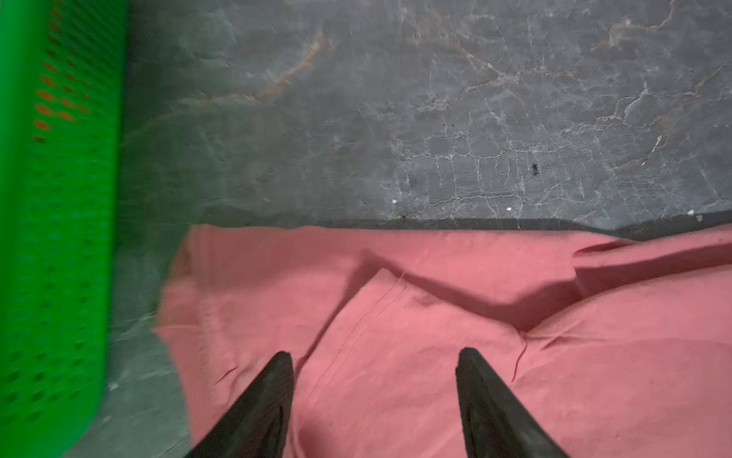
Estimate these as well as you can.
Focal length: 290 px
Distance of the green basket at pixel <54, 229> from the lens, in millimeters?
Roughly 150 millimeters

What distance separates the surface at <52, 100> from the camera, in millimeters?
Roughly 152 millimeters

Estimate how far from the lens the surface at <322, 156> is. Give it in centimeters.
Roughly 22 centimeters

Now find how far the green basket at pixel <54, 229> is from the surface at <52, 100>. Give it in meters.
Roughly 0.06 meters

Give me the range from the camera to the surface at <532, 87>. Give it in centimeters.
Roughly 23 centimeters

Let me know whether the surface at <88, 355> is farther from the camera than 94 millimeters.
Yes

